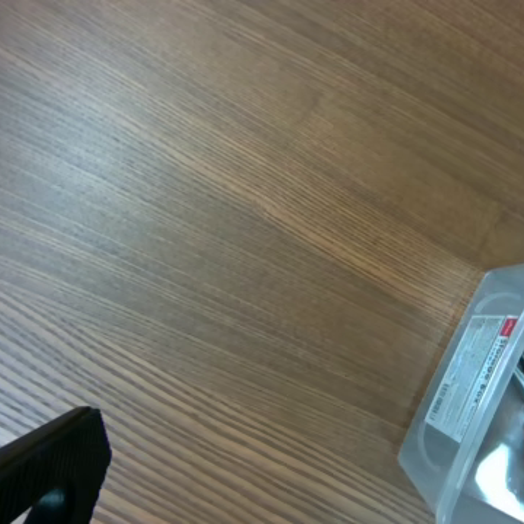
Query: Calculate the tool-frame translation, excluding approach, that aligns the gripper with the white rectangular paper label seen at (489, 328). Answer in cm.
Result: right: 9.8 centimetres; down: 9.4 centimetres
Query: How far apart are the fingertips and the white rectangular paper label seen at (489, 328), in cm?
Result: 22.2 centimetres
